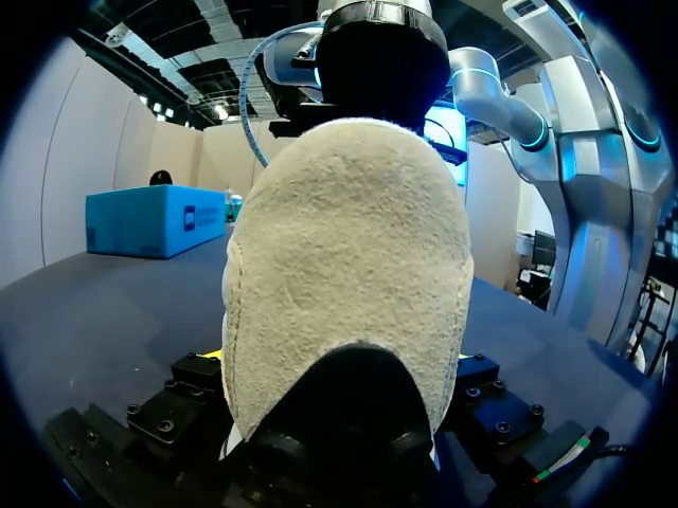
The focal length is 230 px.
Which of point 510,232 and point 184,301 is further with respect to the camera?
point 510,232

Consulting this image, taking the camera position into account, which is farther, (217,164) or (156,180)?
(217,164)

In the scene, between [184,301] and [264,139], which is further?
[264,139]

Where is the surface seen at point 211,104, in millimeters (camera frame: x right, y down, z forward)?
(-3004, -3717, 3775)

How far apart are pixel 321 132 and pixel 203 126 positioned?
20.059 ft

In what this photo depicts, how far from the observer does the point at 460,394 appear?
58 millimetres

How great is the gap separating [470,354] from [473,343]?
0.070 ft

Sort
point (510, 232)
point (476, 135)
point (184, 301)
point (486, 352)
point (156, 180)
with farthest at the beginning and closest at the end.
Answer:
point (476, 135) > point (510, 232) > point (156, 180) > point (184, 301) > point (486, 352)

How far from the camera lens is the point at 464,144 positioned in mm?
1376

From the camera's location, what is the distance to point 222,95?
3.707m

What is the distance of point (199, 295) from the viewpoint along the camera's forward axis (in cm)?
22.2

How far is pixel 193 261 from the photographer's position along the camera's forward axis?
0.343 metres

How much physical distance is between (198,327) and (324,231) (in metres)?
0.173

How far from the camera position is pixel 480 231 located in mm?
2149

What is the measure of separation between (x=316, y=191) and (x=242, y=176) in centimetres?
258.2

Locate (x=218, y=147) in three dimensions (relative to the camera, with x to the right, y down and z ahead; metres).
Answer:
(-1.406, -1.331, 2.162)

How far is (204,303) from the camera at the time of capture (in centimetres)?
20.7

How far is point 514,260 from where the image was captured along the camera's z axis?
218.4cm

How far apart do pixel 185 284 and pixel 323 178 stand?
27.9 centimetres

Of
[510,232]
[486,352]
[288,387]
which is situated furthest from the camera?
[510,232]

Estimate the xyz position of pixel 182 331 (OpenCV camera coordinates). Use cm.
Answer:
(-12.9, 6.1, 14.9)

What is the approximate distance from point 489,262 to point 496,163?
3.920ft

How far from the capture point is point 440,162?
2.14 inches
